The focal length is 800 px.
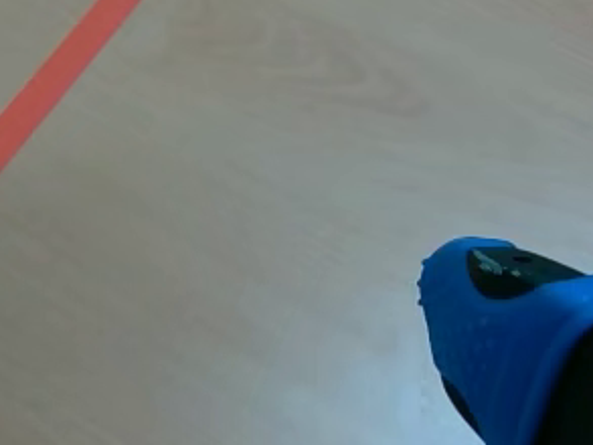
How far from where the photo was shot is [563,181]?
0.371 m

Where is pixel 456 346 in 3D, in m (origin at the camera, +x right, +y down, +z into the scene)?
(0.021, 0.016, 0.108)

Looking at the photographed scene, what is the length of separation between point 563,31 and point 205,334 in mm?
238

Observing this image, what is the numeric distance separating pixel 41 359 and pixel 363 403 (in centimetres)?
12.9

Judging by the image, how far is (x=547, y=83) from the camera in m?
0.398

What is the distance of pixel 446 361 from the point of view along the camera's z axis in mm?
111

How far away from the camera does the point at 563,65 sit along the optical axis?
0.405 meters

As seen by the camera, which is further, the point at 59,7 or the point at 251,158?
the point at 59,7

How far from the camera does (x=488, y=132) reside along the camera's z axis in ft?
1.252

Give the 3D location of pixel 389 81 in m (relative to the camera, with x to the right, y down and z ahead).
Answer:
(0.043, -0.067, 0.392)

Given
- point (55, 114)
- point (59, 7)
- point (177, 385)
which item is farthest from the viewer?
point (59, 7)

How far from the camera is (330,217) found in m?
0.352

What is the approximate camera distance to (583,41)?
413mm

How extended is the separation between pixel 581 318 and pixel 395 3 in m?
0.350

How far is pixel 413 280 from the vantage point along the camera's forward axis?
34.0cm

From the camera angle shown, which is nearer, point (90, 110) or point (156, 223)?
point (156, 223)

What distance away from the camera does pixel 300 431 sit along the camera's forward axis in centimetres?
30.4

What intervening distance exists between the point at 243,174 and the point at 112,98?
7.6cm

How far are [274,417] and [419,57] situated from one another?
19.4 centimetres

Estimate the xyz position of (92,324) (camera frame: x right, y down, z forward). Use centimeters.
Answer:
(-8.4, 4.2, 31.7)

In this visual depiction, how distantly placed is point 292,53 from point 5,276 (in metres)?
0.176

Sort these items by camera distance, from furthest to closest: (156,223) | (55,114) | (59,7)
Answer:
(59,7) > (55,114) > (156,223)

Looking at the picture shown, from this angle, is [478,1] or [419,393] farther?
[478,1]
